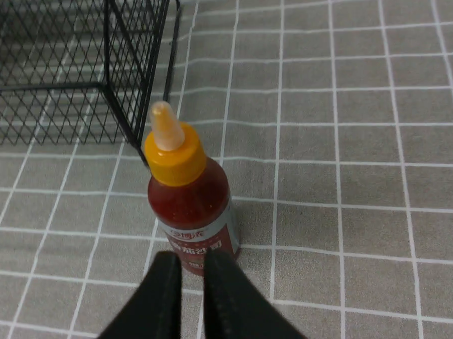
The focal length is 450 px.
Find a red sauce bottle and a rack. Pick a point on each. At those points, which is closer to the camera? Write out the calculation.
Red sauce bottle: pixel (190, 196), depth ≈ 26.8 cm
Rack: pixel (47, 43), depth ≈ 53.7 cm
Depths: 26.8 < 53.7
Closer: red sauce bottle
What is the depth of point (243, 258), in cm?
35.8
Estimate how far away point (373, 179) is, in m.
0.371
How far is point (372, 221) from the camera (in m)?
0.353
